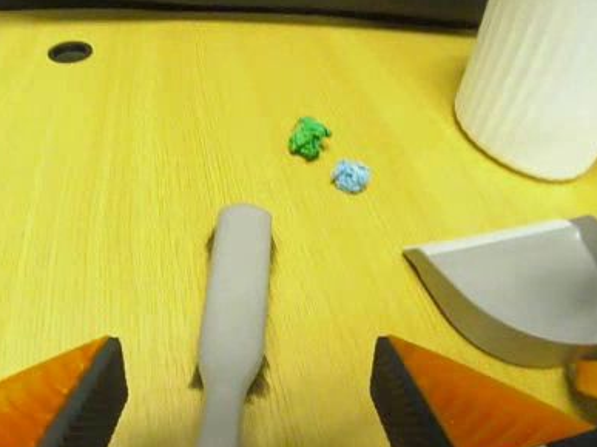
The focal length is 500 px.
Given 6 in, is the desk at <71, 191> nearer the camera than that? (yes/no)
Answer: no
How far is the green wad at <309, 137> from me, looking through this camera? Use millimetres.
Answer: It's roughly 415 mm from the lens.
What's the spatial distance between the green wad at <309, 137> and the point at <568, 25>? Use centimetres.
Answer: 25 cm or so.
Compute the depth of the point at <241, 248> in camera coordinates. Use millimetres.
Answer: Close to 297 mm.
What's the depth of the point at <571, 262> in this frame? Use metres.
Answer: Somewhere near 0.36 m.
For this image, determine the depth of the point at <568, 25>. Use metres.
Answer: The depth is 0.32 m.
